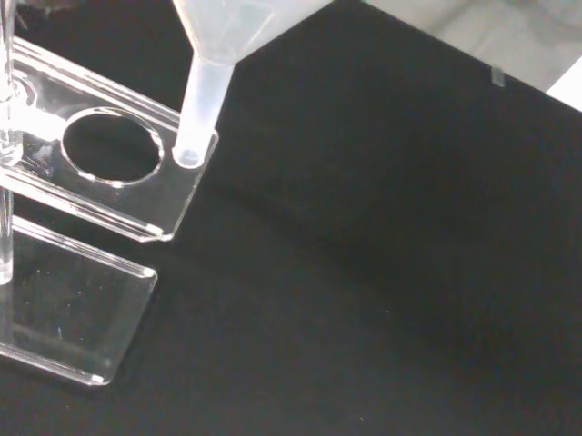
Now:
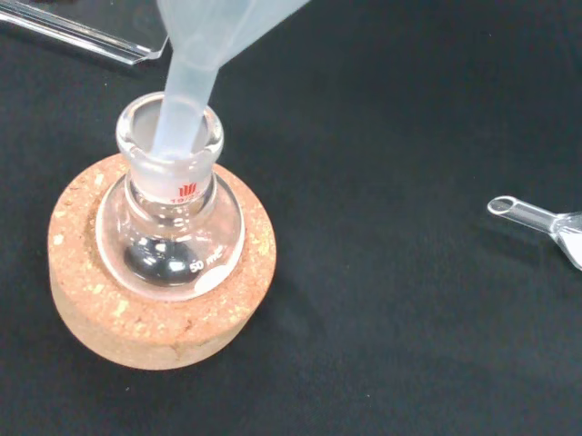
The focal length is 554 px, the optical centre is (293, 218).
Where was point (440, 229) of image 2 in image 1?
out of view
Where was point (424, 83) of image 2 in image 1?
[318, 371]
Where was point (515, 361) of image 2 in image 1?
out of view
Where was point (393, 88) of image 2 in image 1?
[291, 381]
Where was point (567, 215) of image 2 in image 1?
out of view
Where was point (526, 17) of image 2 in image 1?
[421, 287]
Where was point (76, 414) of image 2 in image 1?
out of view
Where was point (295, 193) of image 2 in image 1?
out of view
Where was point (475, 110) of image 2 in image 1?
[355, 394]
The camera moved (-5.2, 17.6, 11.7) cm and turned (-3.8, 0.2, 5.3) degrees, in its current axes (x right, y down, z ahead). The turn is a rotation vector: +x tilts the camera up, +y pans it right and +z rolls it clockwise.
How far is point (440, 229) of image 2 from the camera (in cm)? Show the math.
Match in image 1: out of view, so can't triangulate
Depth by eye ≈ 28.3 cm
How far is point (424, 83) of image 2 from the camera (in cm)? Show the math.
Match in image 1: (318, 371)
Lens distortion: small
Corrected for the turn = (318, 371) rotated by (3.8, -0.2, -5.3) degrees = (328, 329)
Shift in y = 329 - 83 = 246 px
Pixels from centre = 329 - 218 = 111 px
Depth = (focal length · move down - pixels from centre · move ahead) / shift = (554 · 17.6 - 111 · 11.7) / 246 = (9750.4 - 1298.7) / 246 = 8451.7 / 246 = 34.4 cm
